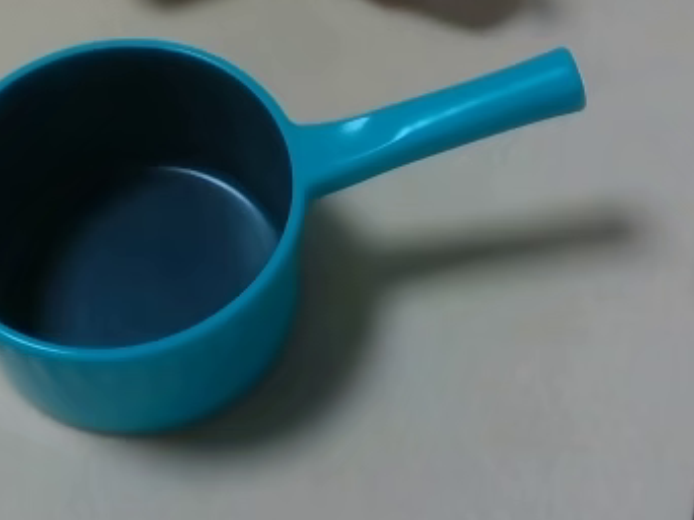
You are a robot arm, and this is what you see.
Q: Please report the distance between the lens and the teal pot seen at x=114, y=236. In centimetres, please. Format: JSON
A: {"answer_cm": 39.4}
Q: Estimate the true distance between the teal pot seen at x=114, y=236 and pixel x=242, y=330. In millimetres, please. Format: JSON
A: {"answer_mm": 87}
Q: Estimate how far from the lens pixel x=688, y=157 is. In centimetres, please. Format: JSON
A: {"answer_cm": 43.2}
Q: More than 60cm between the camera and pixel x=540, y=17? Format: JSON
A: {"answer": false}
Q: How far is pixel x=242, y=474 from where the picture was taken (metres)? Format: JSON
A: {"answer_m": 0.362}
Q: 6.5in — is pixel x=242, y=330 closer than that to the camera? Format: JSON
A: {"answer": false}
